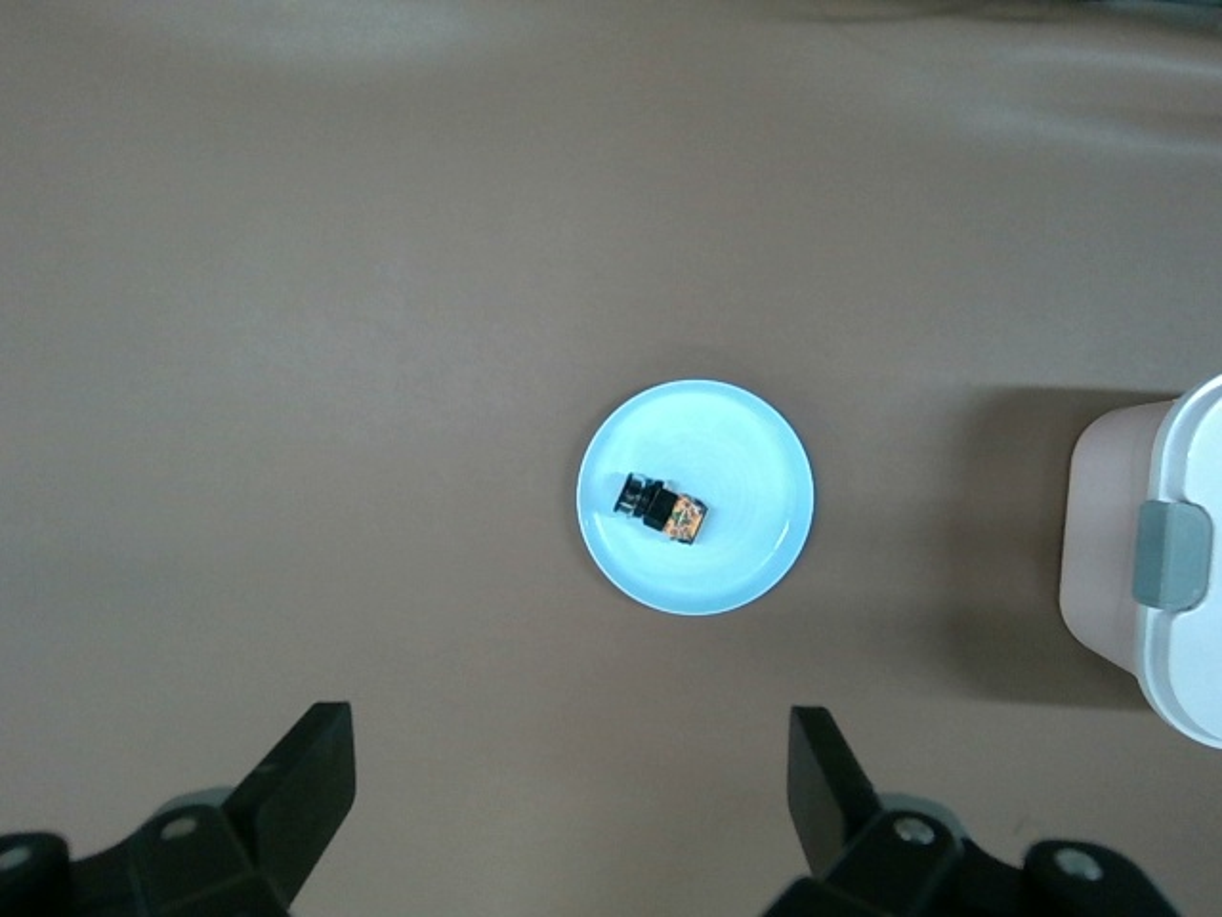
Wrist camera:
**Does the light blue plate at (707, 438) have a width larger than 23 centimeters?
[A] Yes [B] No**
B

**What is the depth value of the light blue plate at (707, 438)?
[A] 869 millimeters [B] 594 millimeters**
B

